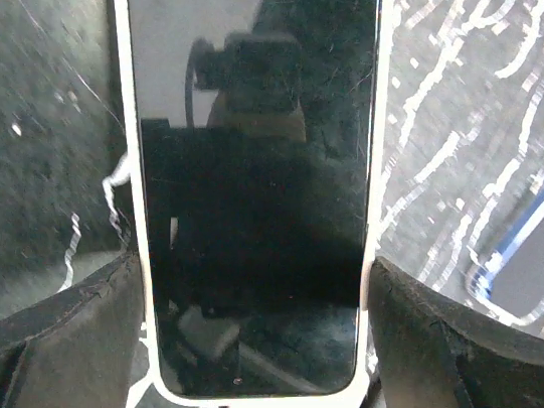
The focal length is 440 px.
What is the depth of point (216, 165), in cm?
12.9
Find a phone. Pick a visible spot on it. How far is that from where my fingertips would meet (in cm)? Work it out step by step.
Where the fingertips would meet: at (256, 263), depth ≈ 14.9 cm
Phone: at (254, 46), depth ≈ 12.1 cm
Forward = object depth - fingertip depth = 12.1 - 14.9 = -2.8 cm
Right of the fingertips ≈ 0.0 cm
Down from the fingertips ≈ -6.4 cm
Distance = √(forward² + right² + down²) = √((-2.8)² + 0.0² + (-6.4)²) = 7.0 cm
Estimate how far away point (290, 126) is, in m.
0.128
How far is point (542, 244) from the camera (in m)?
0.251
